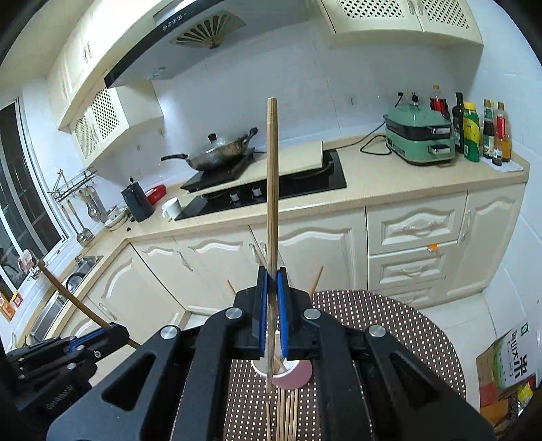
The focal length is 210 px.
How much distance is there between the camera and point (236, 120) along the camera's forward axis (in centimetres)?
105.4

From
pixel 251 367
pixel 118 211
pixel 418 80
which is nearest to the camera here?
pixel 251 367

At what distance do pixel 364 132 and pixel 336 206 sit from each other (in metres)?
0.613

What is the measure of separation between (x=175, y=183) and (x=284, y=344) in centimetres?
153.2

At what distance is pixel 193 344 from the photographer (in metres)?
0.066

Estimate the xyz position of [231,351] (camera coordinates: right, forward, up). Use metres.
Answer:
(-0.014, 0.065, -0.047)

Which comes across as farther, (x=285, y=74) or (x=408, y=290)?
(x=285, y=74)

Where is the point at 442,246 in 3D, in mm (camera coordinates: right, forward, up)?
(656, 591, -94)

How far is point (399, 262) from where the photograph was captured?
26.75 inches

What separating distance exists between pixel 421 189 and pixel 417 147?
17.7 cm

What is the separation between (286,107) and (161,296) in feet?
4.374

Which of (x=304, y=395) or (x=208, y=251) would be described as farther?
(x=208, y=251)

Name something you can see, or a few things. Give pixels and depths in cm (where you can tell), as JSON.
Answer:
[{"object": "cup", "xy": [291, 377], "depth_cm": 24.3}, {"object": "dotted mat", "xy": [390, 322], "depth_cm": 32.5}, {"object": "pale chopstick", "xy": [272, 187]}, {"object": "cardboard box", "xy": [508, 370]}]

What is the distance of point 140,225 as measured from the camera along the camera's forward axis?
1.052m

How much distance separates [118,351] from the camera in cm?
73.2

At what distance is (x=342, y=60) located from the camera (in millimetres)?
746

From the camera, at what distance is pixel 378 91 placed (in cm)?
78.9

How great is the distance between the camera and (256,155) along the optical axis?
1.029m
